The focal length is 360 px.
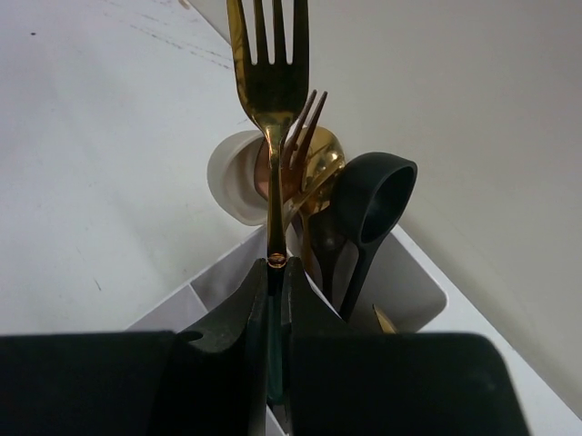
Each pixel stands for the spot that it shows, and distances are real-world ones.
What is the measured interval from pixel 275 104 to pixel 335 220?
7.6 cm

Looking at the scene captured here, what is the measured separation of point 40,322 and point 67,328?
0.72 inches

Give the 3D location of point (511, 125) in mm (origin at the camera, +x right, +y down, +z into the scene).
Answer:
(161, -70, 262)

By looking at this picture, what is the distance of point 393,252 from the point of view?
199 millimetres

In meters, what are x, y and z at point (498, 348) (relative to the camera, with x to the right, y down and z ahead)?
(0.194, 0.120, 0.334)

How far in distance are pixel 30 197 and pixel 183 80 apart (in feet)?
0.688

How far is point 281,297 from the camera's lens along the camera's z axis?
0.103 m

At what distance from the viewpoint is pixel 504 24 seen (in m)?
0.237

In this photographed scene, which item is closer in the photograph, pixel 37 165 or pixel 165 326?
pixel 165 326

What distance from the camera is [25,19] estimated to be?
407 millimetres

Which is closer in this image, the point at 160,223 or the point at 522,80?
the point at 522,80

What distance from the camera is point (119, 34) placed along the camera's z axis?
1.424ft

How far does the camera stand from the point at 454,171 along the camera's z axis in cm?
31.5

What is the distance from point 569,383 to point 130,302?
1.274 ft

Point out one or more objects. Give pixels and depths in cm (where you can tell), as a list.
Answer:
- pale spoon (232, 177): 16.7 cm
- gold spoon (323, 163): 18.1 cm
- gold fork (268, 64): 11.5 cm
- copper fork (292, 180): 18.2 cm
- black spoon (373, 204)

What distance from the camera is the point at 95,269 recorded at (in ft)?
0.912

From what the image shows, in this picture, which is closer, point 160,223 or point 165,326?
point 165,326

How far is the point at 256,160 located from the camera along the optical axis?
0.173m
